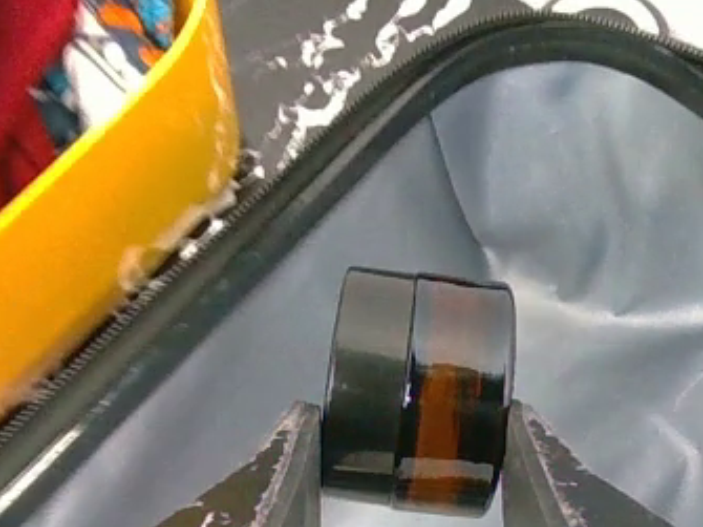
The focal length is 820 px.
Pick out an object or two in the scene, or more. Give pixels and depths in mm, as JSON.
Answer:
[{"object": "small dark amber jar", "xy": [420, 391], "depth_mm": 137}]

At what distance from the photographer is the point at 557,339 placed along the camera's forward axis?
313 millimetres

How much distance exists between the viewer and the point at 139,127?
0.820 ft

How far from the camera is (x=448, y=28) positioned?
14.91 inches

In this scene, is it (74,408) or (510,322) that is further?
(74,408)

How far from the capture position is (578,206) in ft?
0.929

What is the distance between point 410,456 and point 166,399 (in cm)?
11.4

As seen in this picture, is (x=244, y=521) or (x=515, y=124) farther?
(x=515, y=124)

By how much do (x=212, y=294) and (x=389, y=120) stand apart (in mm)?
69

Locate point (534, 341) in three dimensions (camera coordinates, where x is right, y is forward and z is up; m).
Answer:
(0.071, 0.315, -0.030)

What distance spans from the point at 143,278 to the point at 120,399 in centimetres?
12.9

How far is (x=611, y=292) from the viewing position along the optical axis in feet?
1.001

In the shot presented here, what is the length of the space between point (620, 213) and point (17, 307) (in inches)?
7.92

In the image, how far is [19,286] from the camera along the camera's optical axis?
26.1 centimetres

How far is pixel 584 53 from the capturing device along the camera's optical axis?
248mm

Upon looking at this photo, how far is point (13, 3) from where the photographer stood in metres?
0.253

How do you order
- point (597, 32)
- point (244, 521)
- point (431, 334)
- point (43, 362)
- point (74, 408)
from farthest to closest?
point (43, 362), point (597, 32), point (74, 408), point (431, 334), point (244, 521)

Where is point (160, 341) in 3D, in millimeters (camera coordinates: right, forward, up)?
(-49, 219, -21)
